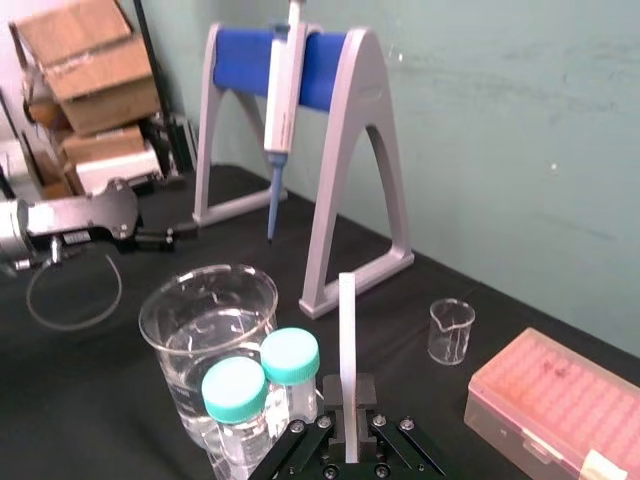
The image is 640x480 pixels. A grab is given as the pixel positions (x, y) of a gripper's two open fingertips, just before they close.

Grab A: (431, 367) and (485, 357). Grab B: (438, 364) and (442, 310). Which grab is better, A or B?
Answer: B

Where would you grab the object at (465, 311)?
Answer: [[416, 329], [481, 344]]

